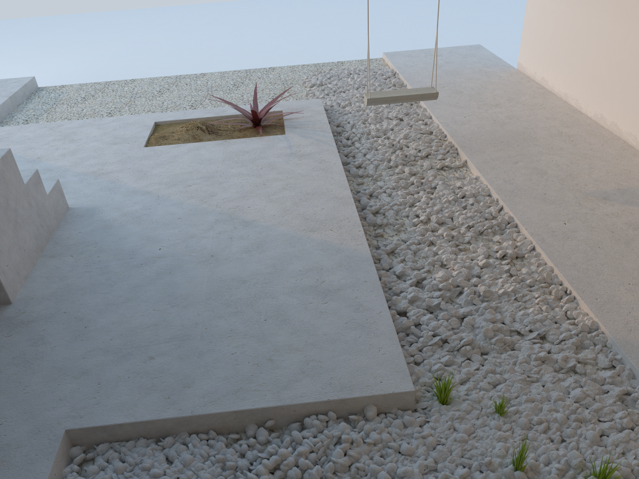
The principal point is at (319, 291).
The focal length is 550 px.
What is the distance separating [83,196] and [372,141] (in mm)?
1989

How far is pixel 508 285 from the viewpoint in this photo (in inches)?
96.8

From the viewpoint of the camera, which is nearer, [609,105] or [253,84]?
[609,105]

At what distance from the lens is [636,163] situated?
3.39m

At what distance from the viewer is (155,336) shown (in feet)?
7.28

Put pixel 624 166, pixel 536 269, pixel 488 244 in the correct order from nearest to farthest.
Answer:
pixel 536 269 → pixel 488 244 → pixel 624 166

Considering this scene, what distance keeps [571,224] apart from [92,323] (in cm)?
237

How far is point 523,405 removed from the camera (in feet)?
6.31

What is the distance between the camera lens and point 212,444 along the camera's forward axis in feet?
6.12

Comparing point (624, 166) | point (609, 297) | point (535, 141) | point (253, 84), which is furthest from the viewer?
point (253, 84)

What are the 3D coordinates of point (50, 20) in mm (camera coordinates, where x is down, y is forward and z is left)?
(-6482, 13188, 6446)

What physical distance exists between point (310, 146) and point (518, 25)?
801 centimetres

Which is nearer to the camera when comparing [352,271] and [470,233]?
[352,271]

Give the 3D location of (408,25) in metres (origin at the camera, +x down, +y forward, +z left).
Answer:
(-5.03, 10.39, -1.68)

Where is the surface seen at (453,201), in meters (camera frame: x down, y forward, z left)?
(-0.51, 3.16, -0.77)

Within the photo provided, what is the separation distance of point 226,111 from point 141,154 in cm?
96

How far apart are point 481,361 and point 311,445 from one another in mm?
762

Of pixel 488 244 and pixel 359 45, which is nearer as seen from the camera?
pixel 488 244

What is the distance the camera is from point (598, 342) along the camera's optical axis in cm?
218

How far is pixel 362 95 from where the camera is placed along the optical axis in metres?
4.88

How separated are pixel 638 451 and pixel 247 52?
9.16 m

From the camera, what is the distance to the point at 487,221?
296 cm

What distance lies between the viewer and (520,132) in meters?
3.91
